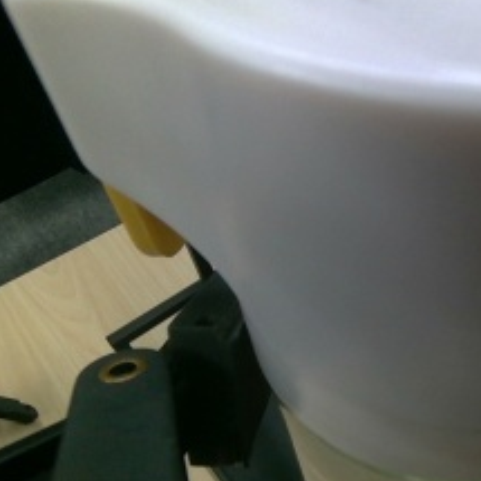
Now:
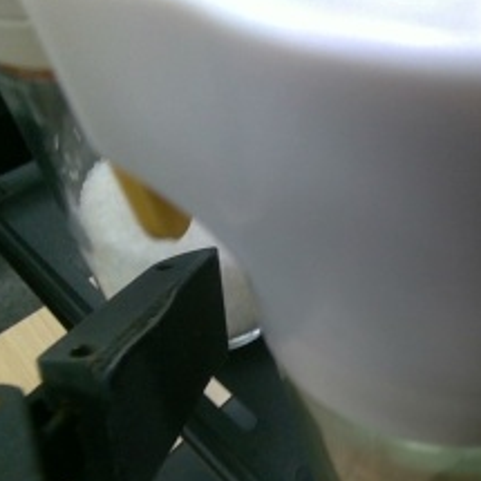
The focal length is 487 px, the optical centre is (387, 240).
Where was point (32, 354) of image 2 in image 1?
[107, 265]
